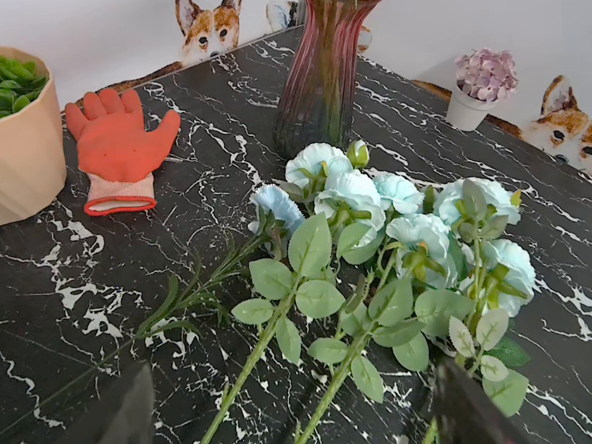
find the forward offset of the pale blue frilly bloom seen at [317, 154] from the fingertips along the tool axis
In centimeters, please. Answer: approx. 32.3 centimetres
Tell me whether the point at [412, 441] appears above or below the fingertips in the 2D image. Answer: below
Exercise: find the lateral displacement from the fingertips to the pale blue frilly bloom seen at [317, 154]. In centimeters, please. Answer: right by 2.3 centimetres
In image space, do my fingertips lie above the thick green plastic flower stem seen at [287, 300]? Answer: no
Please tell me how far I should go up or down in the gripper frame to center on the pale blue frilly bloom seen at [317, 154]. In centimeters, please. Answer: down by 9.2 centimetres
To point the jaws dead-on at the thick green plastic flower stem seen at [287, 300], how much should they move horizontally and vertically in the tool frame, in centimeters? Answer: left by 0.8 centimetres, down by 14.0 centimetres
